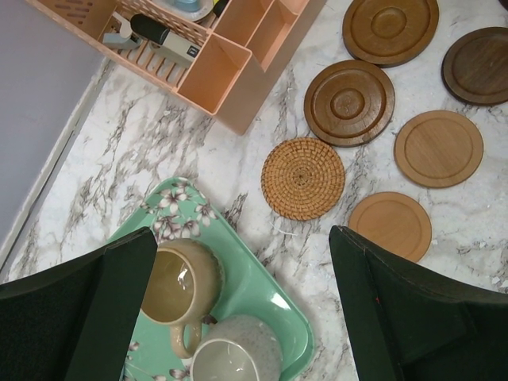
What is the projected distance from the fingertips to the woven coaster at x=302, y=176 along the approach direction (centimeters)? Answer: 19.0 cm.
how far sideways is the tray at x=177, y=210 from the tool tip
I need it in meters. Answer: Left by 0.106 m.
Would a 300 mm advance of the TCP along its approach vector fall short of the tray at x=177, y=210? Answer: Nope.
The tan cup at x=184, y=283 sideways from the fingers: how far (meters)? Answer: Left by 0.090 m.
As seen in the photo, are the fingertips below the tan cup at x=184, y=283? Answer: Nope.
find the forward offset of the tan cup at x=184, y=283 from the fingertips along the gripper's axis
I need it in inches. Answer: 3.8 in.
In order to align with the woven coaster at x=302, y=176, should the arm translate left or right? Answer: Right.
